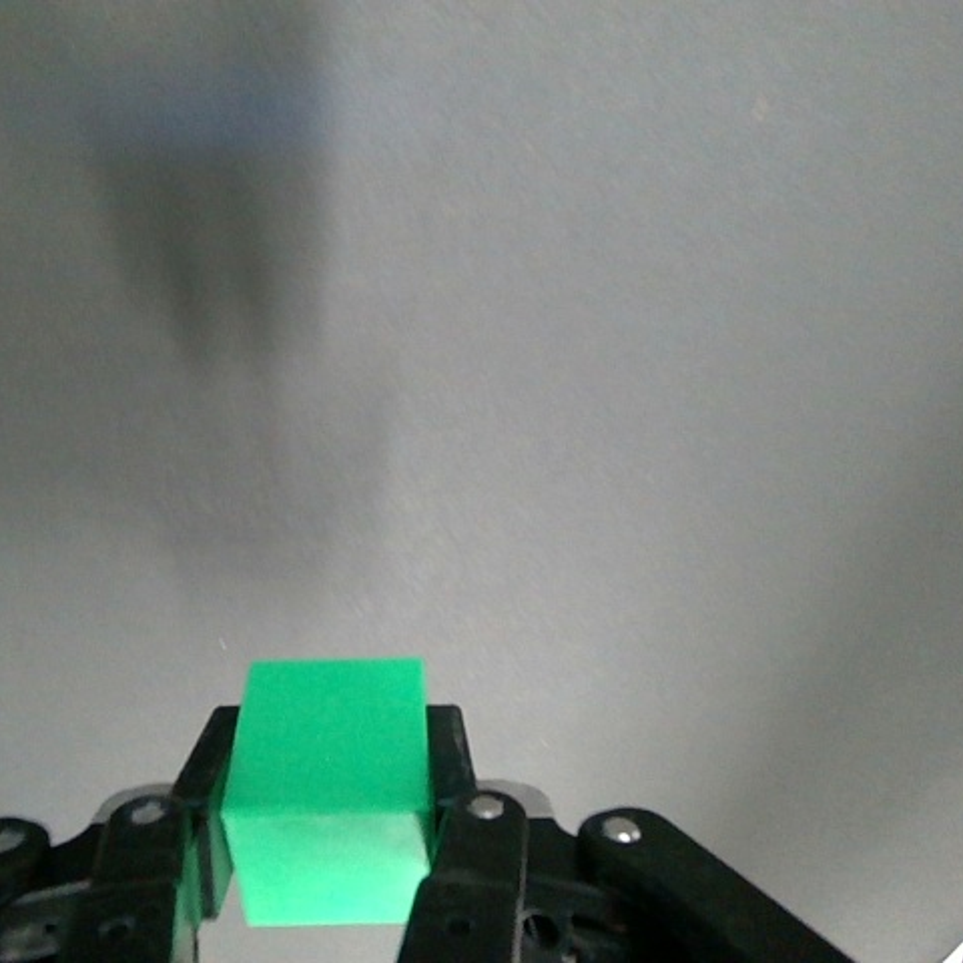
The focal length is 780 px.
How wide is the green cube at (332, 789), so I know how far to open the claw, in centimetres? 3.4
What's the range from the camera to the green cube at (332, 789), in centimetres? 12.5
